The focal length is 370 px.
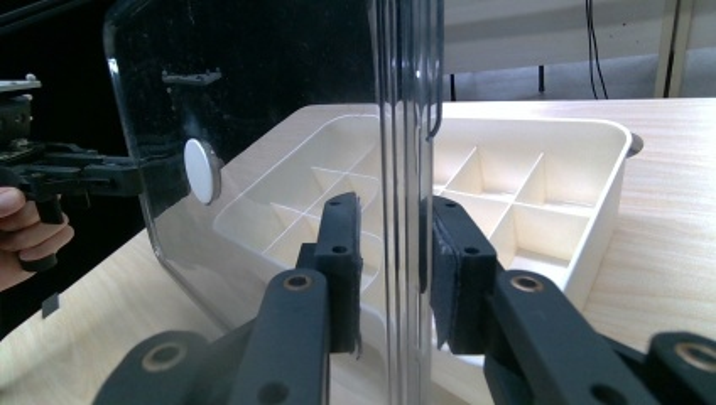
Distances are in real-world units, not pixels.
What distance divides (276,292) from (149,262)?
19.68 inches

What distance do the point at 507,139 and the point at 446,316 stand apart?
0.258m

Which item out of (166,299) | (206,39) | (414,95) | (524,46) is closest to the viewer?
(414,95)

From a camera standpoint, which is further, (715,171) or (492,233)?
(715,171)

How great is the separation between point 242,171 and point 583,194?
25.7 cm

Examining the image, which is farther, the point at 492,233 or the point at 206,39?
the point at 492,233

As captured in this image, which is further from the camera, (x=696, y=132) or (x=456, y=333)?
(x=696, y=132)

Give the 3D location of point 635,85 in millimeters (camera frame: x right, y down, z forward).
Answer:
(1139, -479, 1490)

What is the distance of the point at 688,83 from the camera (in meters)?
1.279

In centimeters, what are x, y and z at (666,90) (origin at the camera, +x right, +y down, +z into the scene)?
(104.0, -37.7, 122.6)

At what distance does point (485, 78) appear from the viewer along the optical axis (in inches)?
79.51

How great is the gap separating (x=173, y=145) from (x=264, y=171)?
0.366 ft

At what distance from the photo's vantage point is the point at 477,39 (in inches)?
57.26

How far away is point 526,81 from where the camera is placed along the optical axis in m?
1.845

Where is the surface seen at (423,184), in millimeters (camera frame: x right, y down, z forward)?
(14, -4, 80)

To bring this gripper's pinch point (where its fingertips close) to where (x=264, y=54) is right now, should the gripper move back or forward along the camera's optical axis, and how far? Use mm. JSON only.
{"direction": "forward", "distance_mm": 59}

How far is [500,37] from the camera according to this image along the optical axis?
4.589 ft

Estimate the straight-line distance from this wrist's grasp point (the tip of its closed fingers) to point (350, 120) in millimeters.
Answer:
39

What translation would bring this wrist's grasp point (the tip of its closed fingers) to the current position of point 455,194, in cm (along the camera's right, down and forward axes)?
(6.9, -1.2, 17.9)

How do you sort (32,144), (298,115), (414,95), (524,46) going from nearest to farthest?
(414,95), (298,115), (32,144), (524,46)

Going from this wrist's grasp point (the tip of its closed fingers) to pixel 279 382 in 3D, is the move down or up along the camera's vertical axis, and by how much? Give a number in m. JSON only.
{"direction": "down", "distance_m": 0.017}

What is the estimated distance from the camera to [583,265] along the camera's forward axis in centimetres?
20.2

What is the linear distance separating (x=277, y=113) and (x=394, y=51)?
0.114 m

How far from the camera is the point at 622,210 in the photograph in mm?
282

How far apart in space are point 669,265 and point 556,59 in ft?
4.409

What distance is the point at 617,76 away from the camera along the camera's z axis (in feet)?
5.195

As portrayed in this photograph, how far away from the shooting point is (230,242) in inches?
9.13
